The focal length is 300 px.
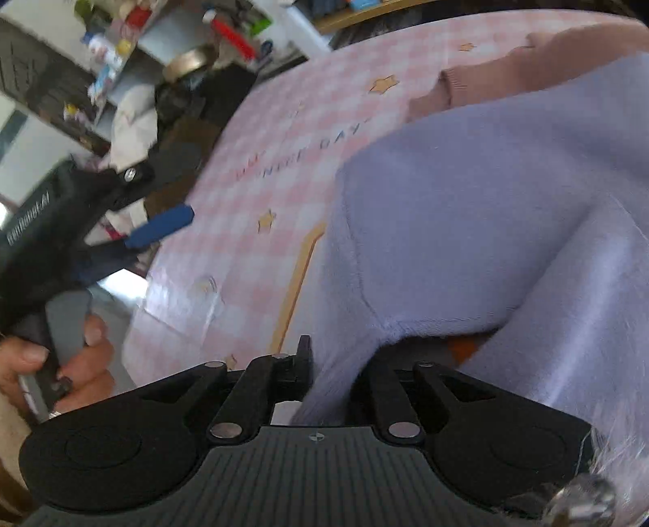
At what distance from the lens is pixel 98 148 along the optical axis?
163.5cm

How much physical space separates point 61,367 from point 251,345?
155 millimetres

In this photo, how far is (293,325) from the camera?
225mm

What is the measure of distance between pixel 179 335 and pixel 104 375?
0.588ft

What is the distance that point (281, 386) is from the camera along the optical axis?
0.092 m

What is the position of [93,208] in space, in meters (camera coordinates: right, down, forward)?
(-0.094, -0.026, 0.102)

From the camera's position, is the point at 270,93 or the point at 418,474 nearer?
the point at 418,474

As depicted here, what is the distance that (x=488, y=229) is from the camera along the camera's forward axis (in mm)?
145

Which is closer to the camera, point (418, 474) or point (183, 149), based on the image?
point (418, 474)

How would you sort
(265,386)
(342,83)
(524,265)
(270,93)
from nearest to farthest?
(265,386) → (524,265) → (342,83) → (270,93)

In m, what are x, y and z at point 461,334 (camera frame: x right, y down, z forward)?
(0.072, 0.031, 0.134)

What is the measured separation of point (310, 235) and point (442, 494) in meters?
0.230

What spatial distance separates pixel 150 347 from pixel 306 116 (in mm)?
369

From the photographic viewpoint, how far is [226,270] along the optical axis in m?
0.313

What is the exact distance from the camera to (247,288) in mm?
279

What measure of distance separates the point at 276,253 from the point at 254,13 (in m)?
0.606

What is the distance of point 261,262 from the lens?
0.925 feet

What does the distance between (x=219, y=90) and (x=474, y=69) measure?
19.69 inches

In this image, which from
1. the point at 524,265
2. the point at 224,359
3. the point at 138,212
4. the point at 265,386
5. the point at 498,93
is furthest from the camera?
the point at 138,212

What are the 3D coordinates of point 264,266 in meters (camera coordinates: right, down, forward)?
(-0.045, -0.004, 0.276)

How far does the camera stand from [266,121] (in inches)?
16.39

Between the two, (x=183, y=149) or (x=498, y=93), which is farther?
(x=498, y=93)

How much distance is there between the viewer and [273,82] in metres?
0.485
